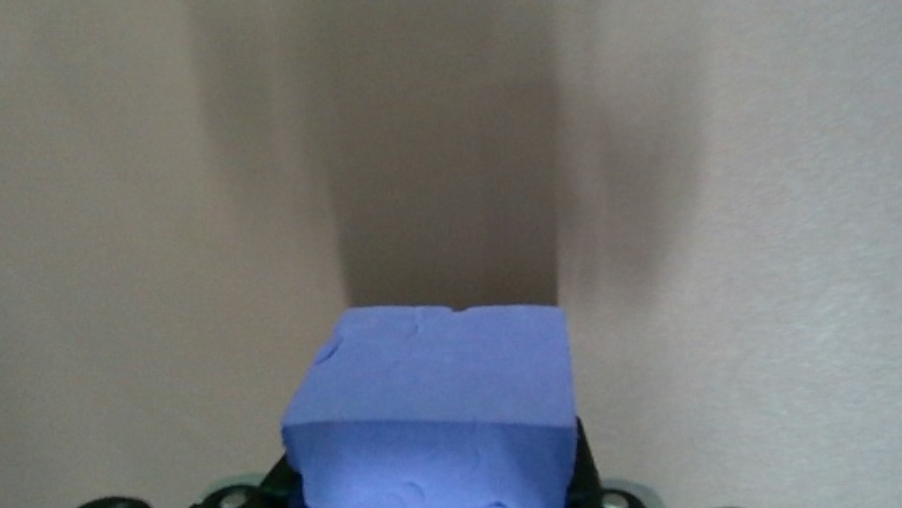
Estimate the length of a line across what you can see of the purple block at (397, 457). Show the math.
Actual span ~ 5.6 cm
Edges: (290, 457), (573, 457)
Span in the image = 573 - 290 = 283 px
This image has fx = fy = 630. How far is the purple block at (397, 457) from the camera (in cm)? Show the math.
Distance = focal length * actual span / span in the image = 630 * 5.6 / 283 = 12.5 cm
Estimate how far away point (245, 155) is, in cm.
19.9
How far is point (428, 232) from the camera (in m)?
0.19
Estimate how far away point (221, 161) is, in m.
0.20
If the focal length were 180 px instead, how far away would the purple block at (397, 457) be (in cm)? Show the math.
Distance = focal length * actual span / span in the image = 180 * 5.6 / 283 = 3.6 cm
